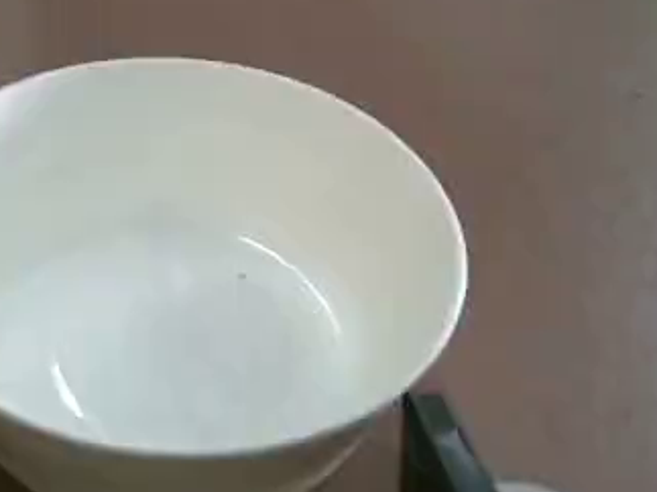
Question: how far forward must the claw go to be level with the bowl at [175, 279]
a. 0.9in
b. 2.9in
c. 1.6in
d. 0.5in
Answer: c

